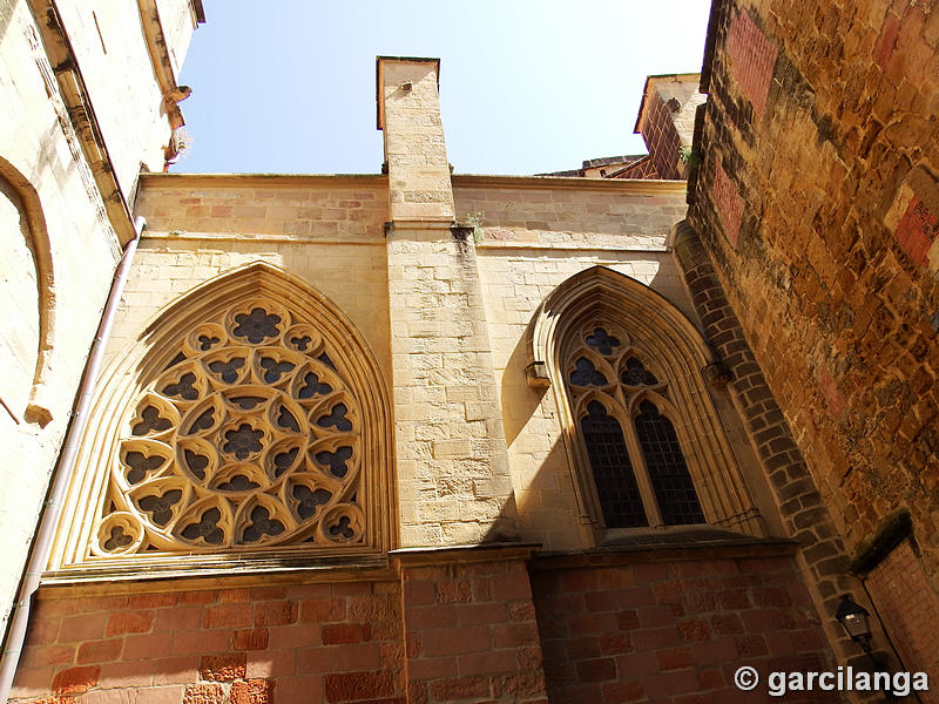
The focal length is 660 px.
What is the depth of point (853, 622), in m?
4.395
